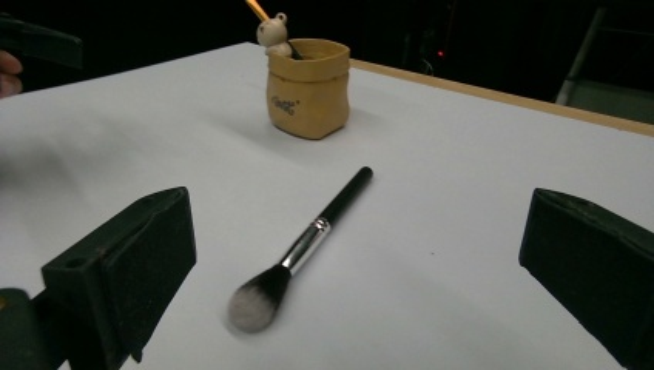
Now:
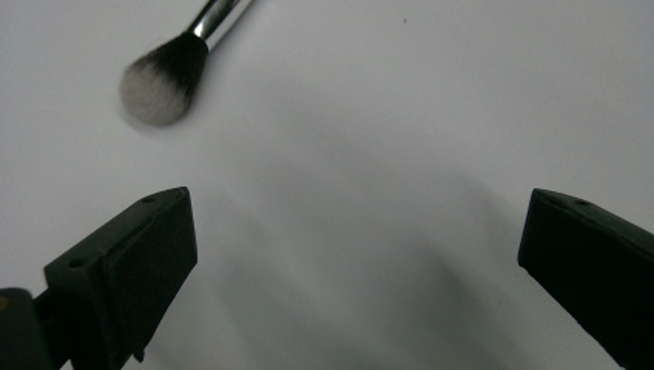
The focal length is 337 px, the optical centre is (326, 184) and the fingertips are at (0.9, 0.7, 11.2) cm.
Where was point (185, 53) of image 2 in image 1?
[277, 279]
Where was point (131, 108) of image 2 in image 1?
[235, 319]
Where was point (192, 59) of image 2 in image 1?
[280, 283]
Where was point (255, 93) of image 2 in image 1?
[323, 308]
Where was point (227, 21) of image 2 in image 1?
[305, 255]
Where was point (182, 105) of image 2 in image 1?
[270, 317]
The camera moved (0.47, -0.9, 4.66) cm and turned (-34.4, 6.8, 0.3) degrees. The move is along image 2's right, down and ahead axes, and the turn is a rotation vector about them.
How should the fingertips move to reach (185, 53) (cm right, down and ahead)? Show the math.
Same point in image 1: (277, 279)
Lens distortion: small
Corrected for the turn = (277, 279) rotated by (34.4, -6.8, -0.3) degrees = (233, 70)
Disparity in x = 233 - 185 = 48 px
Pixels from centre = 233 - 326 = -93 px
Depth = (focal length * move right - pixels from centre * move ahead) / disparity = (337 * 0.47 - (-93) * 4.66) / 48 = (158.39 - (-433.38)) / 48 = 591.77 / 48 = 12.3 cm
Right of the camera = (x - centre x) * depth / focal length = (185 - 326) * 12.3 / 337 = -5.1 cm
Down from the camera = (y - centre y) * depth / focal length = (53 - 184) * 12.3 / 337 = -4.8 cm
From the fingertips = (right, down, depth) - fingertips = (-5.1, -4.8, 12.3) - (0.9, 0.7, 11.2) = (-6.0, -5.5, 1.1) cm
Between the fingers? no
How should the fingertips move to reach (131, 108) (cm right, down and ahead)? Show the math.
Same point in image 1: (235, 319)
Lens distortion: small
Corrected for the turn = (235, 319) rotated by (34.4, -6.8, -0.3) degrees = (195, 110)
Disparity in x = 195 - 131 = 64 px
Pixels from centre = 195 - 326 = -131 px
Depth = (focal length * move right - pixels from centre * move ahead) / disparity = (337 * 0.47 - (-131) * 4.66) / 64 = (158.39 - (-610.46)) / 64 = 768.85 / 64 = 12.0 cm
Right of the camera = (x - centre x) * depth / focal length = (131 - 326) * 12.0 / 337 = -6.9 cm
Down from the camera = (y - centre y) * depth / focal length = (108 - 184) * 12.0 / 337 = -2.7 cm
From the fingertips = (right, down, depth) - fingertips = (-6.9, -2.7, 12.0) - (0.9, 0.7, 11.2) = (-7.8, -3.4, 0.8) cm
Between the fingers? no
